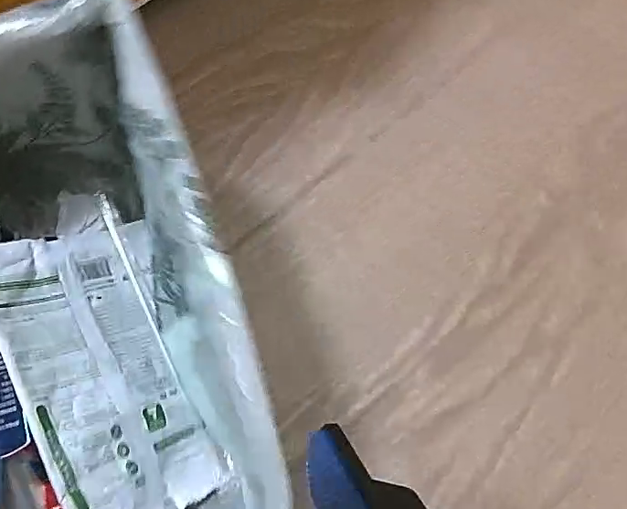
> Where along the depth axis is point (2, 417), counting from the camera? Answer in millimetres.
about 246 millimetres
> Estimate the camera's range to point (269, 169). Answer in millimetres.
about 412 millimetres
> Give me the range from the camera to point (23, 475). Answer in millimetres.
about 277 millimetres
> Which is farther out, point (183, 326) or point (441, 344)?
point (441, 344)
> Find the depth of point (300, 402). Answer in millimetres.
about 361 millimetres
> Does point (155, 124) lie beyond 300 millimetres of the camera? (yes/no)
no
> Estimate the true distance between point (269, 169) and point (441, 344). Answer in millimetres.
about 176 millimetres
